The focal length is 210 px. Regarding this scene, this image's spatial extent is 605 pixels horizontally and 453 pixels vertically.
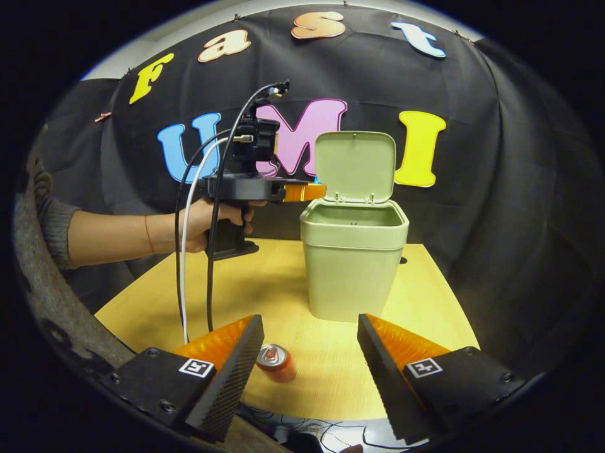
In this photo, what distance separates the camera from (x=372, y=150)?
0.152 meters

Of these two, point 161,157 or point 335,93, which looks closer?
point 335,93

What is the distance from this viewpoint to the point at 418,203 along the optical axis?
24.2cm

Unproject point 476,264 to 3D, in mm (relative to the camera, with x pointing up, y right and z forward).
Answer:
(-64, 266, 218)

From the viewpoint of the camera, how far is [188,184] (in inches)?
10.67

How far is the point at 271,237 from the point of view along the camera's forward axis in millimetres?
325

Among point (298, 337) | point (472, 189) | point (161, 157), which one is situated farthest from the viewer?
point (161, 157)

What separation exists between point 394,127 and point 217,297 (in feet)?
1.016

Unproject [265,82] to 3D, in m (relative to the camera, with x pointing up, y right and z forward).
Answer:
(0.207, -0.049, 0.190)

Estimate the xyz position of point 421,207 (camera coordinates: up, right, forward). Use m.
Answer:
(0.032, 0.164, 0.244)

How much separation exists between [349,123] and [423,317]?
0.255 m

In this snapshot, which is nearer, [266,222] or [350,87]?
[350,87]

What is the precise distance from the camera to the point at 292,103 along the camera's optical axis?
202 millimetres

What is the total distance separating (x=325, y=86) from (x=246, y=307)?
301 millimetres

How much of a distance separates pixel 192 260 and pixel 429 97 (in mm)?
426

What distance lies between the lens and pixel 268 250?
0.299 m

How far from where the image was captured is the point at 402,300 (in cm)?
18.2

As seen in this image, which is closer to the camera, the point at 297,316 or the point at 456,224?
the point at 297,316

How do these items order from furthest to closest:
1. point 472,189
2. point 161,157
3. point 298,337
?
point 161,157, point 472,189, point 298,337

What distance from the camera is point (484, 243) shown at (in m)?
0.207

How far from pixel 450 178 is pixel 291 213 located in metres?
0.235

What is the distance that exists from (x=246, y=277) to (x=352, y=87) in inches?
11.77

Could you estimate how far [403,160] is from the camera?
0.704 ft
